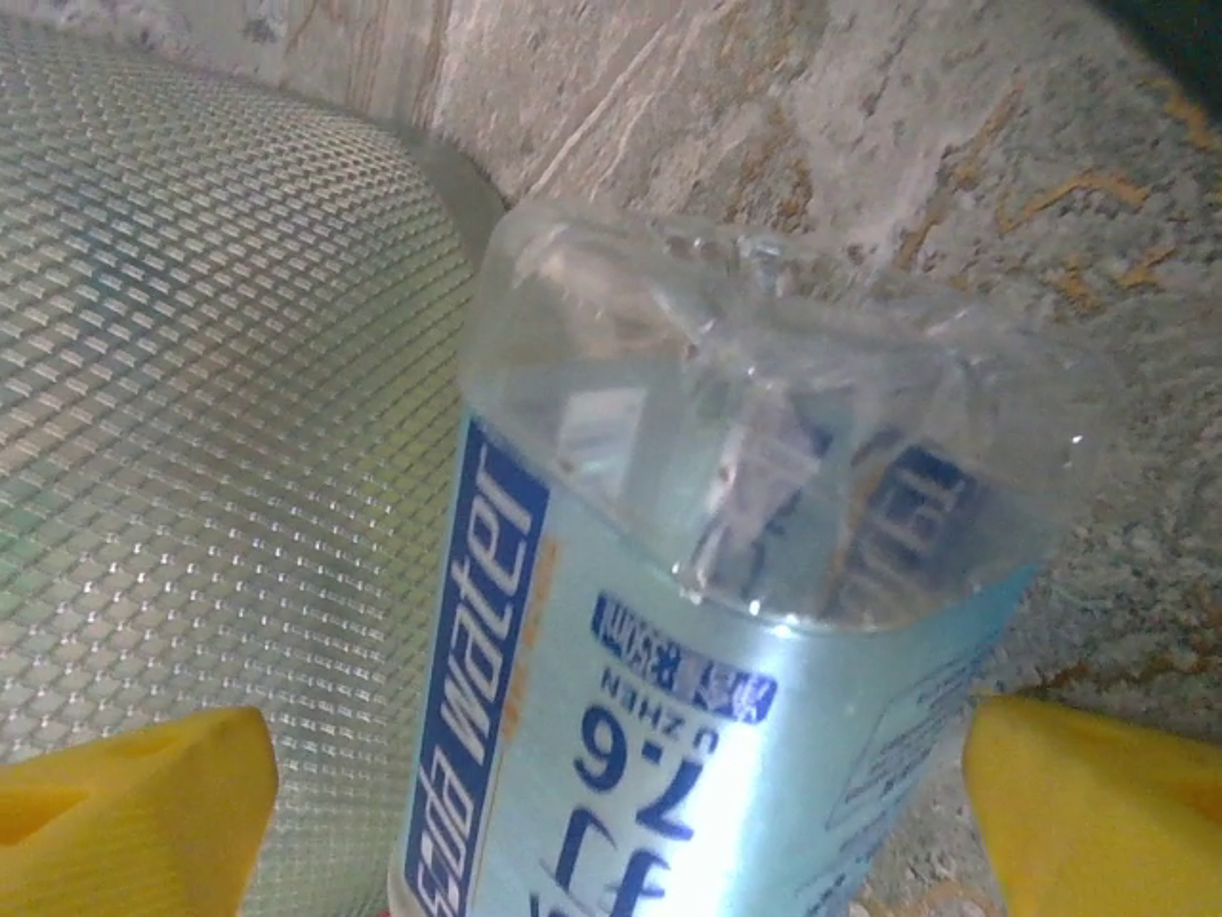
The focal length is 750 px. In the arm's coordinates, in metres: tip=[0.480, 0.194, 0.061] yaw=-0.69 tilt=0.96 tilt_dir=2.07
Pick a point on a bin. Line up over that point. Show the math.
Bin: at (191, 421)
Going straight down, the gripper lands at: (622, 741)
Error right in the picture: about -0.067 m
Error up in the picture: about 0.039 m
Picture right, in the arm's axes = (cos(yaw), sin(yaw)) = (cos(-0.69), sin(-0.69)) = (0.771, -0.637)
Picture up, in the arm's axes = (-sin(yaw), cos(yaw)) = (0.637, 0.771)
Move = error right * picture right + error up * picture up = -0.067 * (0.771, -0.637) + 0.039 * (0.637, 0.771) = (-0.027, 0.073) m
Goal = tip + move = (0.480, 0.194) + (-0.027, 0.073) = (0.453, 0.267) m
Distance to move = sqrt((-0.027)^2 + 0.073^2) = 0.078 m
Lined up already (within 0.02 m)? 0.078 >= 0.02, so no
